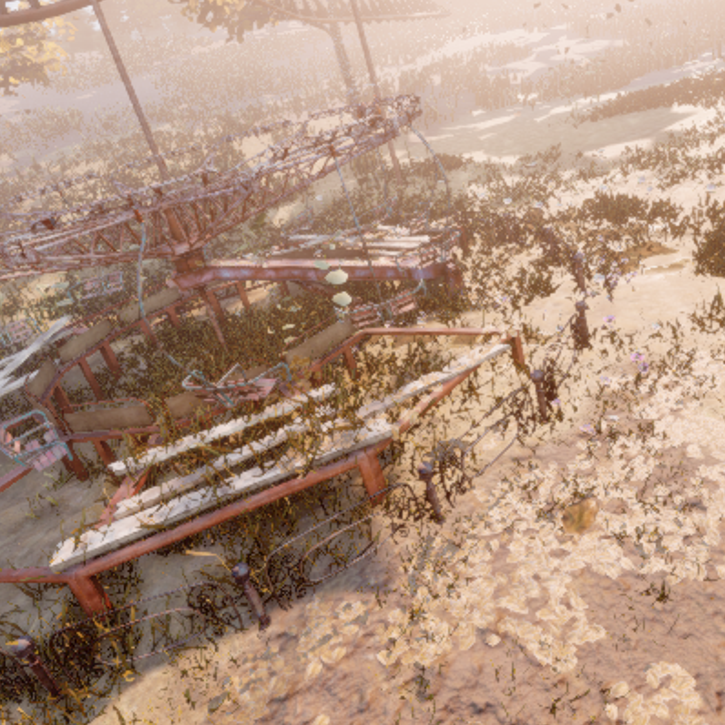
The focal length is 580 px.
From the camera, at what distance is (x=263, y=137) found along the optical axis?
37024 millimetres

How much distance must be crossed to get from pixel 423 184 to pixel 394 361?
11.4m

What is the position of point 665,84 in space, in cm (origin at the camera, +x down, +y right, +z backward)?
(-1341, 1465, -2560)

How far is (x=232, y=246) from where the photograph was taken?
2179 cm

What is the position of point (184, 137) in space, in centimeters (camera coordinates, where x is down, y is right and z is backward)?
(-1491, -1153, -3806)

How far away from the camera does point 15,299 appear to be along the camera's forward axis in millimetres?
24725

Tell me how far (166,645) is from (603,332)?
23.1ft

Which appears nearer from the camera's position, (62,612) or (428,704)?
(428,704)

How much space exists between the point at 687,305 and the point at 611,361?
78.6 inches

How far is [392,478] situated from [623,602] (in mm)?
3093

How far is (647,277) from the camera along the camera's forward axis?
10071 millimetres

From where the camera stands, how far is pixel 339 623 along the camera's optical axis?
577 centimetres

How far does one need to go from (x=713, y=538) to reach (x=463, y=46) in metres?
54.0

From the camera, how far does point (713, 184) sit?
501 inches

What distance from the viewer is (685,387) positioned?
278 inches

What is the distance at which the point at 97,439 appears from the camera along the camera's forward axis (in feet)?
30.6

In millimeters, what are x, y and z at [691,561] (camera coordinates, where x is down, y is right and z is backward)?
(1731, 2903, -5096)

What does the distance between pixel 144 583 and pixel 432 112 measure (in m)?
32.8

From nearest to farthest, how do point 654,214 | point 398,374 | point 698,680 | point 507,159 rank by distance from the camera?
point 698,680 → point 398,374 → point 654,214 → point 507,159

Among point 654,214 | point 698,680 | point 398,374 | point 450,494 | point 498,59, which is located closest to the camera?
point 698,680

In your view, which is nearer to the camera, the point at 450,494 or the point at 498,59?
the point at 450,494

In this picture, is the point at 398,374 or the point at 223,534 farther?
the point at 398,374

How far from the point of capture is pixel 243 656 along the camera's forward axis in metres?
5.82
